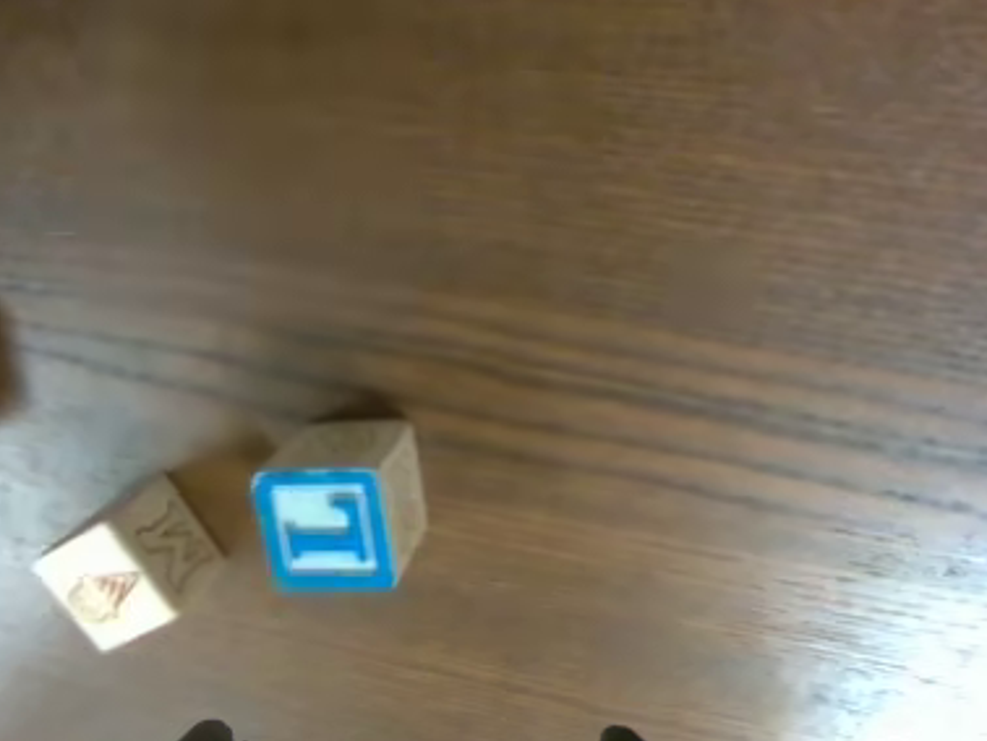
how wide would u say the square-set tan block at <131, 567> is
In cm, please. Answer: 4.0 cm, roughly.
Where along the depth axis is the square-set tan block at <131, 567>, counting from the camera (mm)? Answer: About 212 mm.
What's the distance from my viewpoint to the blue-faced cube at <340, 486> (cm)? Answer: The blue-faced cube at <340, 486> sits about 18.2 cm away.
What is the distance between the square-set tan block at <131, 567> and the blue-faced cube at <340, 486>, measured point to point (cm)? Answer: Somewhere around 6.6 cm.
